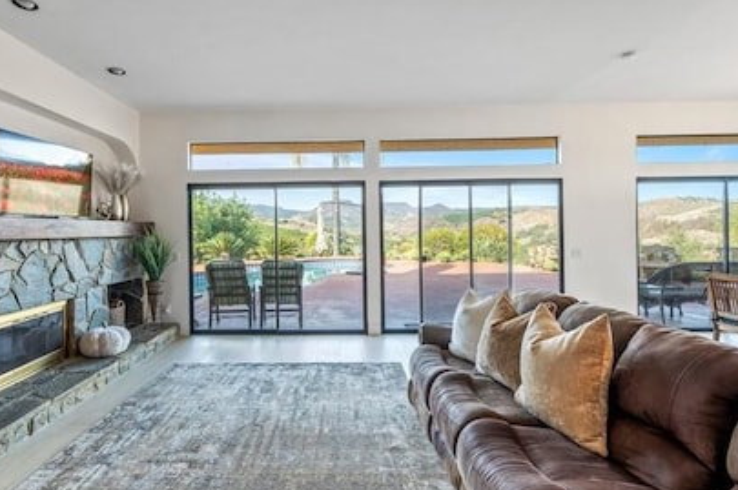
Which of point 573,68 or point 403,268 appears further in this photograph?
point 403,268

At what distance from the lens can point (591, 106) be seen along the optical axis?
6299 millimetres

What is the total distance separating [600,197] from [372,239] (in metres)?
2.85

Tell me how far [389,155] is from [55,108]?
370 cm

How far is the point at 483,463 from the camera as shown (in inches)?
76.2

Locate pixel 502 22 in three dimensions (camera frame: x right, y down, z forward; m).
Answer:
(0.96, -1.64, 3.71)

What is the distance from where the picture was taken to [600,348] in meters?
2.19

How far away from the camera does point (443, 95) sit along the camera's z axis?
5.67 metres

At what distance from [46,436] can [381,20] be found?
3653 millimetres

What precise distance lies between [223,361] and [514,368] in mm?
3191

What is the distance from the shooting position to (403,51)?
4210 millimetres

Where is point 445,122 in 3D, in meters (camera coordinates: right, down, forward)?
(0.93, -1.53, 6.27)

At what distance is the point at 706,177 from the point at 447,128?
3216 mm

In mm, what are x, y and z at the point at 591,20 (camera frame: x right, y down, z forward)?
(1611, -1646, 3742)

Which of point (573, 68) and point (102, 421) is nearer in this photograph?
point (102, 421)

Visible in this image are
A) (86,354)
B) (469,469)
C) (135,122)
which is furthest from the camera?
(135,122)

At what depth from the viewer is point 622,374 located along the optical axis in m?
2.17

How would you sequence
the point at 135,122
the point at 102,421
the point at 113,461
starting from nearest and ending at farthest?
the point at 113,461
the point at 102,421
the point at 135,122

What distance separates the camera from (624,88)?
566 centimetres

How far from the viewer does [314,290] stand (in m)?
6.46

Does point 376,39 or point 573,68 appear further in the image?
point 573,68

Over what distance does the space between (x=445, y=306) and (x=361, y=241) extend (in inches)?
53.7

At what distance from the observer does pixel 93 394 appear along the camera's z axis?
392 centimetres
